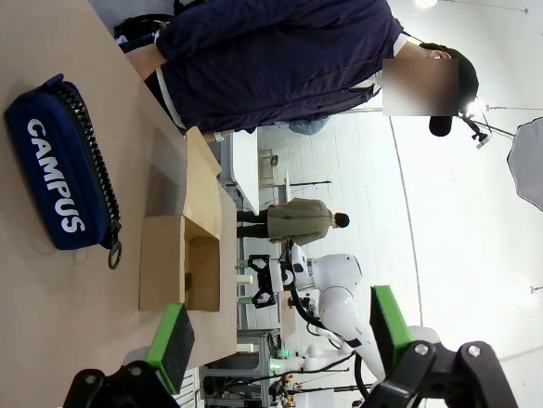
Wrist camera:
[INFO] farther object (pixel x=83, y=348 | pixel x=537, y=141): pixel x=537, y=141
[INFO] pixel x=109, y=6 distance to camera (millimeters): 1613
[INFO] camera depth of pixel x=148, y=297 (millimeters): 580
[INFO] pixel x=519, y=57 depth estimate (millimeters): 3754
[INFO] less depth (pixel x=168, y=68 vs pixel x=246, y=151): pixel x=168, y=68
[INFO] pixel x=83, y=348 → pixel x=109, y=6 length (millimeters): 1985
